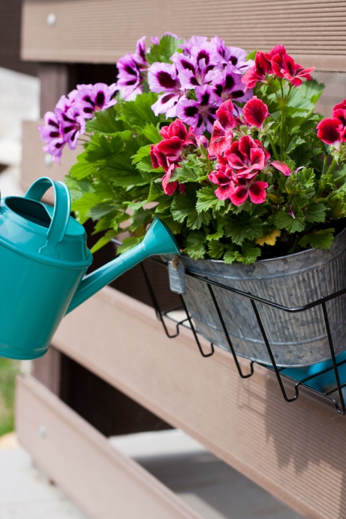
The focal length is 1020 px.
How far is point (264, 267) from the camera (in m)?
1.332
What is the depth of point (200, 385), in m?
1.936
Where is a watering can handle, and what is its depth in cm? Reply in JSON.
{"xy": [57, 209], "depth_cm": 136.0}
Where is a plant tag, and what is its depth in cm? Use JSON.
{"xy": [176, 277], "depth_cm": 145.2}
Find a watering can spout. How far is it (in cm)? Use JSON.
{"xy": [126, 262], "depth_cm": 143.9}
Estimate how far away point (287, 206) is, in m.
1.299
